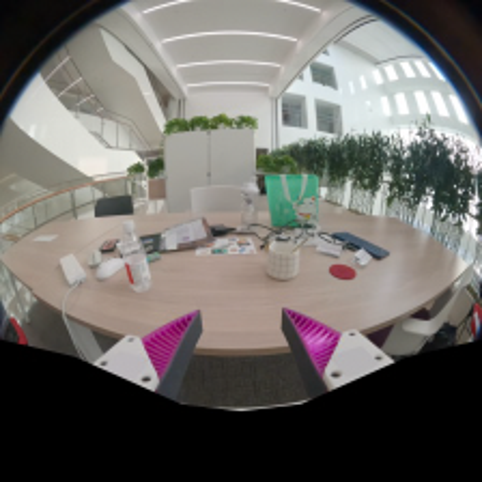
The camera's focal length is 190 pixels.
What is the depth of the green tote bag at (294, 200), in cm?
88.5
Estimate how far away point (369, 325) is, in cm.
28.5
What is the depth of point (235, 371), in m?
1.03
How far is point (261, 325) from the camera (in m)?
0.32
